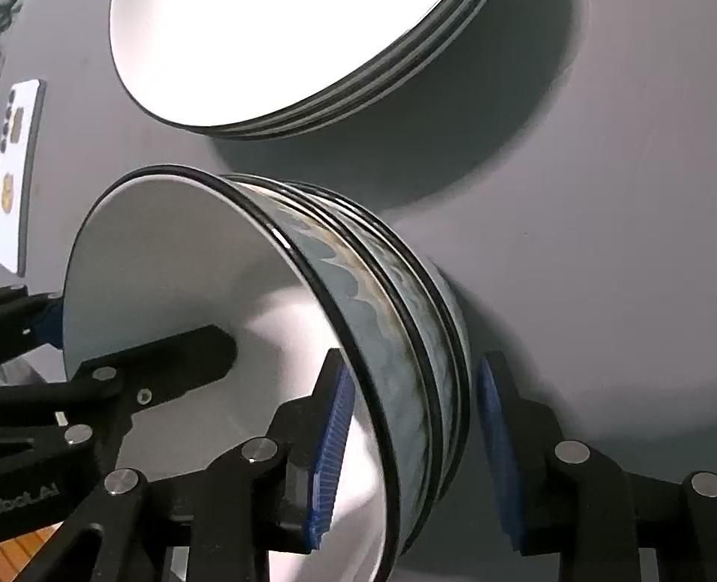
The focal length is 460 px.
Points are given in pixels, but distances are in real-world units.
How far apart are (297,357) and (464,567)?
0.384ft

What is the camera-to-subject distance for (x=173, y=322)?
142mm

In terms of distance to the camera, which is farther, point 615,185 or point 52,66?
point 52,66

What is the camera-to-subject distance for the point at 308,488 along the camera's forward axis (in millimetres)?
75

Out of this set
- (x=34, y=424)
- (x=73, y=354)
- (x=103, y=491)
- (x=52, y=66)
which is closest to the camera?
(x=103, y=491)

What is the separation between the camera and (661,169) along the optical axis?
0.124m

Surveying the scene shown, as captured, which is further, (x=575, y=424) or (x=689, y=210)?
(x=575, y=424)

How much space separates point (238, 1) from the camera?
0.172 metres

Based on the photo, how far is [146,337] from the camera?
137mm

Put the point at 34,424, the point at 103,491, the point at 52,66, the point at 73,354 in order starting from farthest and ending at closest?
1. the point at 52,66
2. the point at 73,354
3. the point at 34,424
4. the point at 103,491

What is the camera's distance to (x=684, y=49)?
0.371 feet

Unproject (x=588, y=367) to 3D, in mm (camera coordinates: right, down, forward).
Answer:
(77, 28, 143)

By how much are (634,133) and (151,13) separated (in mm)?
203

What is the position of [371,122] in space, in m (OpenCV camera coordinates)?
(0.004, -0.062, 0.165)

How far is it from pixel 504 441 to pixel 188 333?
0.100 meters

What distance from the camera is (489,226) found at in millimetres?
152

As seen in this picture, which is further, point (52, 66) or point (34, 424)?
point (52, 66)

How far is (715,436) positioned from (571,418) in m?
0.057

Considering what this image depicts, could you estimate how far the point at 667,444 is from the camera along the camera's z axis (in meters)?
0.132

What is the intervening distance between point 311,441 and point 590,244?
0.356 ft

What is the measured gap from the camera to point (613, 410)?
0.140 m

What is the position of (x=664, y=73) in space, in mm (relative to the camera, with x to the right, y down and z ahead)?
(101, -72, 118)

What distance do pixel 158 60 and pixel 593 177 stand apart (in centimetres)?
17.4
